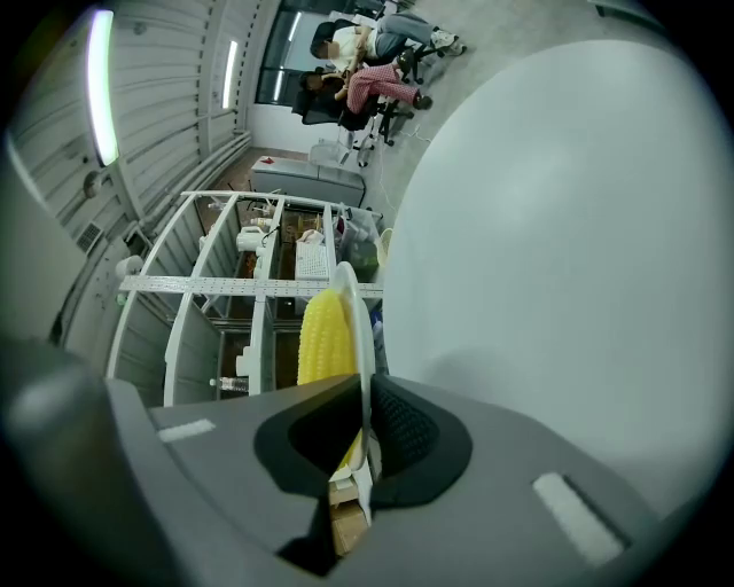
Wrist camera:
estimated depth of the spot at column 301, row 313 (metres):
1.4
the spot at column 298, row 325 to the spot at column 301, row 313 dist (metres):
0.1
nearest pick (the spot at column 521, row 219, the spot at column 444, row 281):
spot at column 521, row 219
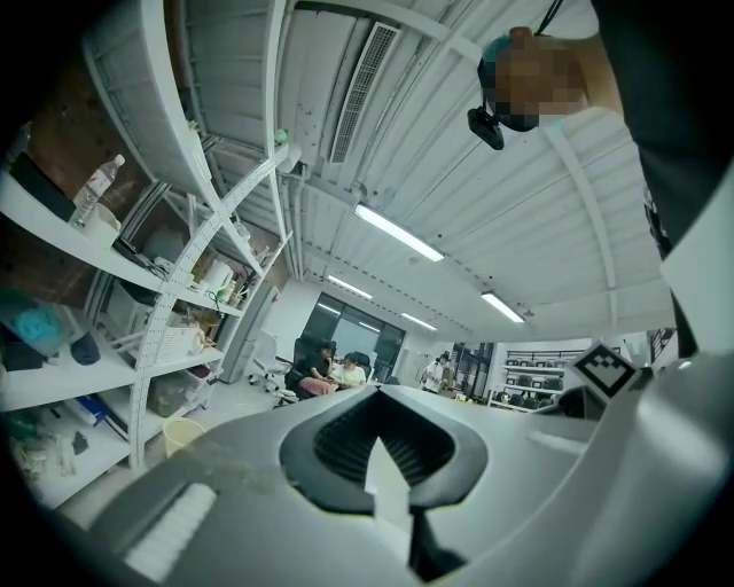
estimated depth of the spot at column 318, row 177 (metres):
1.9
the spot at column 318, row 177 to the spot at column 468, row 323 dist (metres):
4.8
nearest pick (the spot at column 358, row 362, the spot at column 517, row 233):
spot at column 517, row 233
